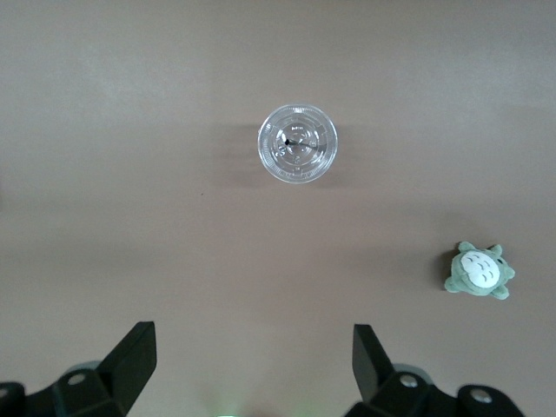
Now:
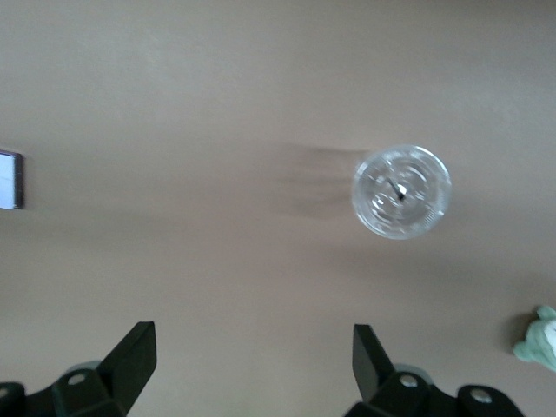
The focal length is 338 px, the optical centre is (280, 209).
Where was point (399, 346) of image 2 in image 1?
[344, 295]
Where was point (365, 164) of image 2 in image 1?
[263, 124]
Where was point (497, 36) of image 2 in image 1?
[378, 12]
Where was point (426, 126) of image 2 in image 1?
[332, 94]
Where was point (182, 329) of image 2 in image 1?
[150, 304]
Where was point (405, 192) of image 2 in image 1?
[300, 143]
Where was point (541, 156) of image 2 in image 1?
[435, 109]
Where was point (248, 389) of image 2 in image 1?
[217, 353]
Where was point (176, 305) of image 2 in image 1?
[141, 282]
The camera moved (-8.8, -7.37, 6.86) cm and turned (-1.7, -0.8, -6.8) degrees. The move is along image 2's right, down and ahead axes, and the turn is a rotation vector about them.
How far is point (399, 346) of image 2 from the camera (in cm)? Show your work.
Match in image 1: (344, 295)
Lens distortion: small
Without the rotation = (344, 295) rotated by (1.7, 0.8, 6.8) degrees = (338, 292)
Disparity in x = 338 - 399 = -61 px
Pixels from centre = 338 - 280 = 58 px
Depth = (focal length * move right - pixels from centre * move ahead) / disparity = (338 * (-8.8) - 58 * 6.86) / (-61) = (-2974.4 - 397.88) / (-61) = -3372.28 / (-61) = 55.3 cm
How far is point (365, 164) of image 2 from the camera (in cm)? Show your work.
Match in image 1: (263, 124)
Lens distortion: small
Without the rotation = (263, 124) rotated by (1.7, 0.8, 6.8) degrees = (278, 112)
Disparity in x = 278 - 365 = -87 px
Pixels from centre = 278 - 280 = -2 px
Depth = (focal length * move right - pixels from centre * move ahead) / disparity = (338 * (-8.8) - (-2) * 6.86) / (-87) = (-2974.4 - (-13.72)) / (-87) = -2960.68 / (-87) = 34.0 cm
